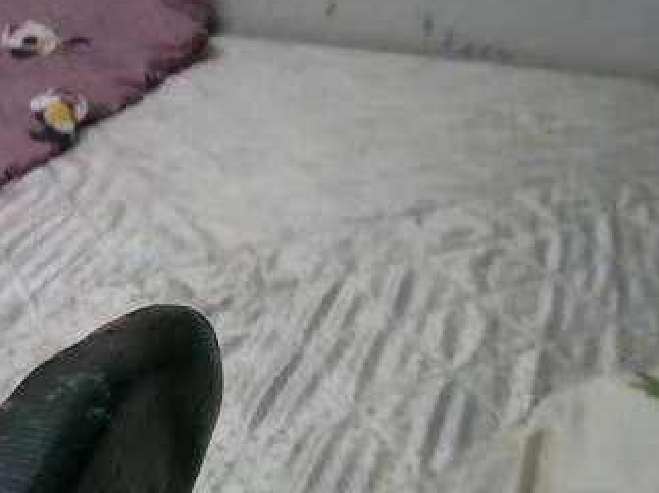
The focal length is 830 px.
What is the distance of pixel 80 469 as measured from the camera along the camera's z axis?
0.219 feet

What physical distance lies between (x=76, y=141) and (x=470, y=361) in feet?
2.234

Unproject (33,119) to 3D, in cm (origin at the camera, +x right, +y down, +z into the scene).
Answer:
(-38.8, -16.7, 116.8)

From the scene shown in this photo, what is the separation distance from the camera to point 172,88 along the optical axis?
1.357 metres

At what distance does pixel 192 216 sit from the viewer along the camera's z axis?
97.5 cm

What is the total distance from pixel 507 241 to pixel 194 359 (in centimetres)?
84.9

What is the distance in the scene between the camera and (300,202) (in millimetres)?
1003

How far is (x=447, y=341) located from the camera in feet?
2.482

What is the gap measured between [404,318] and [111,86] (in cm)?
70.9

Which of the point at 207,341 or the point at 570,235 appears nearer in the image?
the point at 207,341

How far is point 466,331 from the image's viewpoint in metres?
0.769

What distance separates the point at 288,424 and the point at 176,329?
22.90 inches

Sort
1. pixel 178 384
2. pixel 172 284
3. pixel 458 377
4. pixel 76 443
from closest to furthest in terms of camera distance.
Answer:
pixel 76 443
pixel 178 384
pixel 458 377
pixel 172 284

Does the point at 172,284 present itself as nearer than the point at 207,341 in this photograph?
No

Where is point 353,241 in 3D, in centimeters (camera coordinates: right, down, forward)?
(2.9, -0.4, 92.1)

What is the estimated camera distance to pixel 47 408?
72mm

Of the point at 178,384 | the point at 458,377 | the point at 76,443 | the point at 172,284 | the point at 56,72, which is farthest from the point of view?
the point at 56,72

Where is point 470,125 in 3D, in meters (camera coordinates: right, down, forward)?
(0.209, -0.178, 1.227)

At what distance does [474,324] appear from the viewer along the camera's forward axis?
776 mm

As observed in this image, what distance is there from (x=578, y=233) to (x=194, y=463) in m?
0.886

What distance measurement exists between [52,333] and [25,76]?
2.110 ft

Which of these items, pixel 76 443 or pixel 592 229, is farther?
pixel 592 229

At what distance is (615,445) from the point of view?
45.8 centimetres
